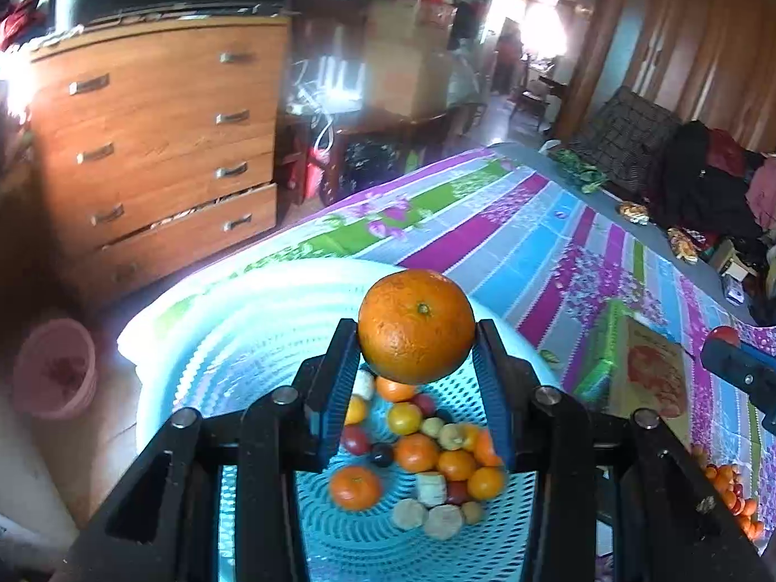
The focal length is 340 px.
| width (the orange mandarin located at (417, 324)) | 3.9 centimetres. |
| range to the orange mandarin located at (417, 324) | 10.4 centimetres. |
